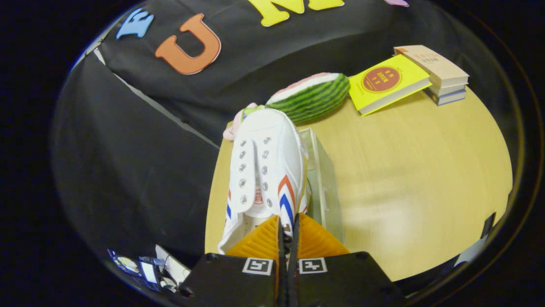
Question: is pixel [420, 175] further away than 50 cm from cam
Answer: no

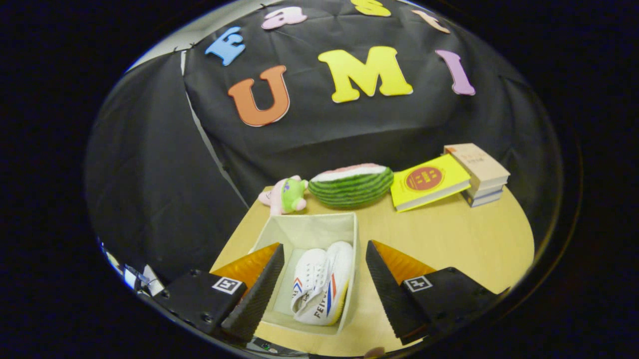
Question: is pixel [225, 101] further away than 140 cm from cam
Answer: no

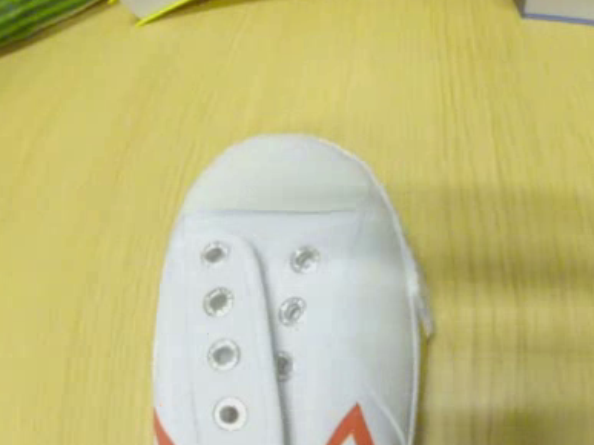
Question: is pixel [220, 296] further away than 9 cm from cam
Answer: yes

